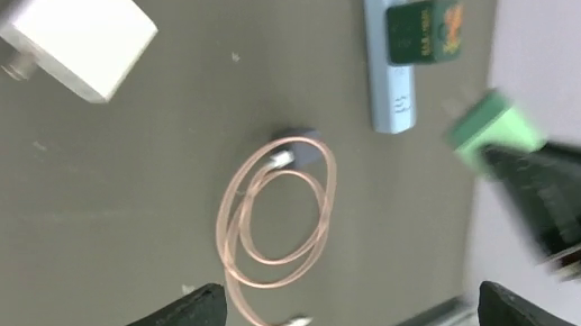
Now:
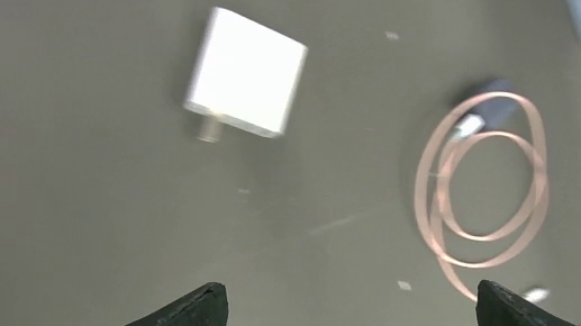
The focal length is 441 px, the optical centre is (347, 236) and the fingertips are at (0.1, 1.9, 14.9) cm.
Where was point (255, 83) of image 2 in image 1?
[96, 39]
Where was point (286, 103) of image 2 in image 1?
[123, 73]
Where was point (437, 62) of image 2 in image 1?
[267, 96]
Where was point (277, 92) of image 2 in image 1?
[117, 58]
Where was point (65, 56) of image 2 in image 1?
out of view
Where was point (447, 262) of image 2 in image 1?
[232, 276]
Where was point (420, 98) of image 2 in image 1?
[246, 121]
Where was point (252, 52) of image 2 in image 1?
[102, 7]
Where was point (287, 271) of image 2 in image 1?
[66, 247]
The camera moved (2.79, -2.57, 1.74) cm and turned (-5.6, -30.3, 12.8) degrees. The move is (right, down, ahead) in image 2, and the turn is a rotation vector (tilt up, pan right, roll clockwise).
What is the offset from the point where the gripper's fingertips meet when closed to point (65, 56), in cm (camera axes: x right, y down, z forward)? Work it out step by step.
In image 1: out of view, so can't triangulate
Depth by eye ≈ 23.8 cm
Right of the camera ≈ -15.4 cm
Down from the camera ≈ -9.9 cm
From the fingertips = (right, down, depth) − fingertips = (-15.4, -9.9, 23.8) − (0.1, 1.9, 14.9) = (-15.5, -11.8, 8.9) cm
Would closing now pinch that exact spot? no
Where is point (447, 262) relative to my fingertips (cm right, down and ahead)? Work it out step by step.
In image 1: (232, 276)
Lens distortion: small
Without the rotation = (232, 276) rotated by (5.6, 30.3, -12.8) degrees = (476, 230)
Disparity in y = 230 − 262 = -32 px
Pixels from centre = 230 − 236 = -6 px
Depth = (focal length × move down − pixels from centre × move ahead) / disparity = (441 × (-2.57) − (-6) × 1.74) / (-32) = (-1133.37 − (-10.44)) / (-32) = -1122.93 / (-32) = 35.1 cm
Right of the camera = (x − centre x) × depth / focal length = (447 − 347) × 35.1 / 441 = 8.0 cm
Down from the camera = (y − centre y) × depth / focal length = (262 − 236) × 35.1 / 441 = 2.1 cm
From the fingertips = (right, down, depth) − fingertips = (8.0, 2.1, 35.1) − (0.1, 1.9, 14.9) = (7.9, 0.2, 20.2) cm
Would closing now pinch that exact spot? no
